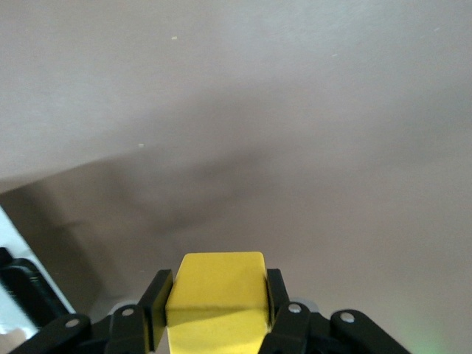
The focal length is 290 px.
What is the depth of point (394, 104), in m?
0.36
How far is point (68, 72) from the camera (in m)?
0.39
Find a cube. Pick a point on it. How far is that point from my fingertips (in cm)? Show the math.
Where the fingertips would meet: pixel (219, 282), depth: about 16.4 cm
Cube: pixel (216, 295), depth: about 13.1 cm
Forward = object depth - fingertip depth = 13.1 - 16.4 = -3.3 cm
Right of the fingertips: about 0.1 cm
Down from the fingertips: about -0.6 cm
Total distance = sqrt(forward^2 + right^2 + down^2) = sqrt((-3.3)^2 + 0.1^2 + (-0.6)^2) = 3.4 cm
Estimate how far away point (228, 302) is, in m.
0.13
